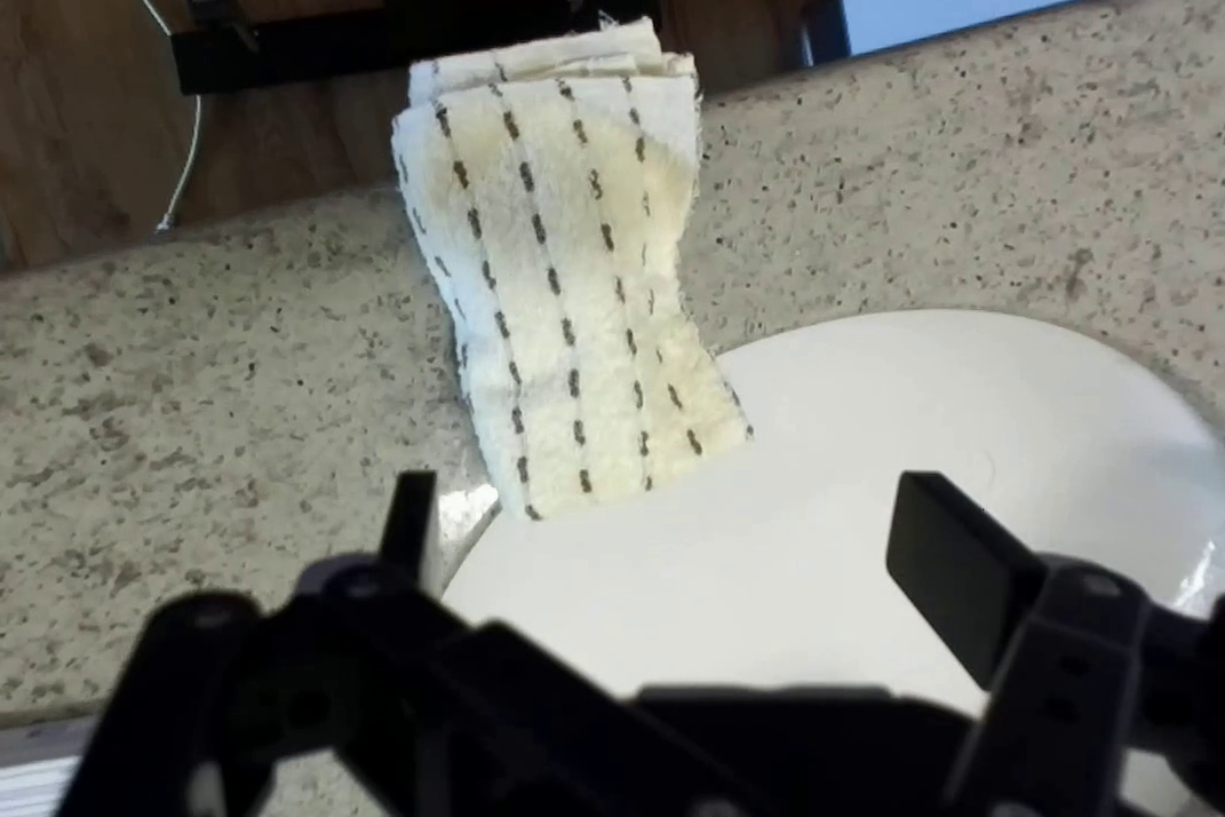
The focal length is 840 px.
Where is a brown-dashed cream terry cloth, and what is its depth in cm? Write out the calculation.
Pixel: (549, 126)
Endpoints: (531, 44), (616, 498)
Apparent size = √((616 − 531)² + (498 − 44)²) = 462 px
Real size ≈ 15.9 cm
Depth = focal length × real size / apparent size = 840 × 15.9 / 462 = 28.9 cm
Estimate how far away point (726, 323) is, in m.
0.340
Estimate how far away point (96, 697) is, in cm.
33.9
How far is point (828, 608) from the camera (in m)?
0.374
